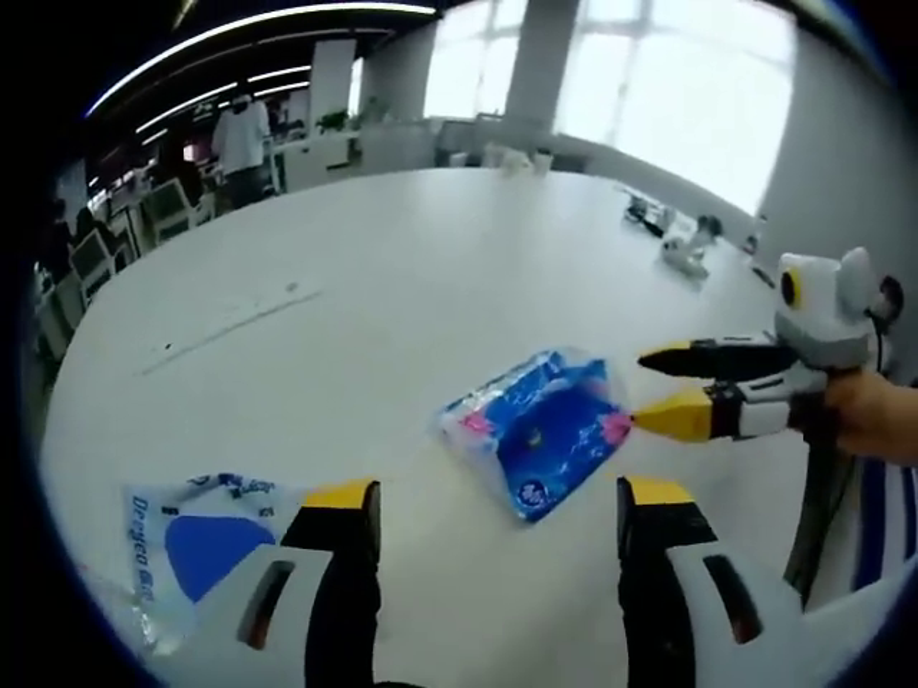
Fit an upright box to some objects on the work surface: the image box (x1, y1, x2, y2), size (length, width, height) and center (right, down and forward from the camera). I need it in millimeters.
- blue plastic package: [437, 348, 631, 522], [164, 109, 41], [76, 48, 220] mm

